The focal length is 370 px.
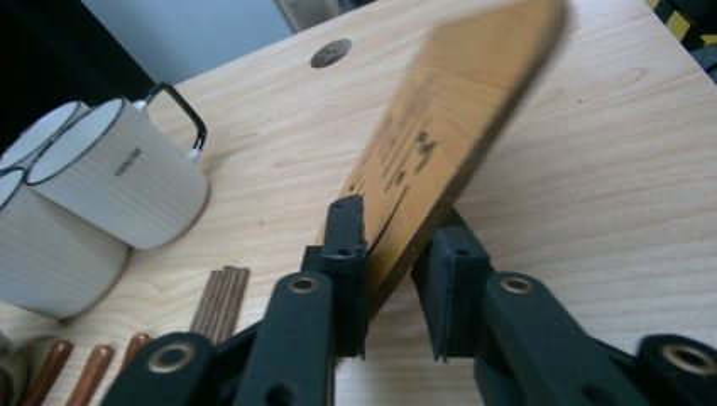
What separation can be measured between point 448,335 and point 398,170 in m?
0.05

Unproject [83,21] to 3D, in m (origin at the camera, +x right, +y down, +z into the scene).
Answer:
(-0.965, -0.642, 1.287)

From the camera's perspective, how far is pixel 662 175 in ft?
0.55

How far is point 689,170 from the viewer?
16.5cm

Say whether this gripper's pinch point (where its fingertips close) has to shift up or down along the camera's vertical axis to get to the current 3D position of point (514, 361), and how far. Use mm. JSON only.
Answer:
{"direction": "down", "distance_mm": 18}

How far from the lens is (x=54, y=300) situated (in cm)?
27.4

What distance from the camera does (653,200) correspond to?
0.16 m

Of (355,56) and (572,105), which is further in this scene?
(355,56)

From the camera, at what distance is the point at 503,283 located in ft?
0.24

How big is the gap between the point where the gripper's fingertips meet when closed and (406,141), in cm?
3.0

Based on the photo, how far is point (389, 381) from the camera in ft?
0.54

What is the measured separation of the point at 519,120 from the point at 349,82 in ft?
0.55

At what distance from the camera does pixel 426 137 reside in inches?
3.77

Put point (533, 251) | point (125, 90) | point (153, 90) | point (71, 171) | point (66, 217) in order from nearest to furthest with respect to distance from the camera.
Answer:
1. point (533, 251)
2. point (71, 171)
3. point (66, 217)
4. point (153, 90)
5. point (125, 90)

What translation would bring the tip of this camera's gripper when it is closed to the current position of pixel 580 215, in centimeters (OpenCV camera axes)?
(9.8, 0.0, 6.2)

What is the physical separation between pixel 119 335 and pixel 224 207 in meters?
0.12

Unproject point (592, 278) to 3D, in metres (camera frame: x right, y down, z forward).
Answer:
(0.100, 0.032, 0.155)

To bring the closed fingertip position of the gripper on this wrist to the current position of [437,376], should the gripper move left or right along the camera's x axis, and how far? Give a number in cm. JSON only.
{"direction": "right", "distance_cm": 2.6}

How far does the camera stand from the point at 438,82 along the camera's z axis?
112 millimetres

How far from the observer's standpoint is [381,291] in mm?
90

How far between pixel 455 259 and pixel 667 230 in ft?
0.45

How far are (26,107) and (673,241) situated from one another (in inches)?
70.89

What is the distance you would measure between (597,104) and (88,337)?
379mm

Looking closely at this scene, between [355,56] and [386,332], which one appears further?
[355,56]

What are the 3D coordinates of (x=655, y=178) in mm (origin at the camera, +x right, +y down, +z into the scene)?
(139, -11, 170)

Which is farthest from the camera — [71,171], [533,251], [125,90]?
[125,90]

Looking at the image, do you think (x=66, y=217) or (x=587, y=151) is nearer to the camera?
(x=587, y=151)
